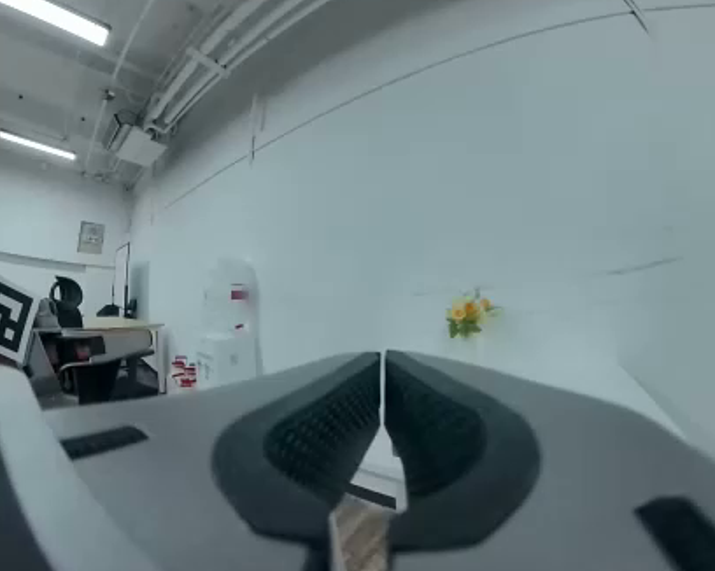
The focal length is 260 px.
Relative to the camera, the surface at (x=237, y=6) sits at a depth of 95.9 centimeters.
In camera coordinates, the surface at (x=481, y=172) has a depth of 65.9 centimeters.
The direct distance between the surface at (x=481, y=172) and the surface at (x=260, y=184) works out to 111.7 centimeters.
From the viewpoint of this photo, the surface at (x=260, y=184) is 130.6 centimeters away.
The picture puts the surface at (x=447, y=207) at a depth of 73.4 centimeters.
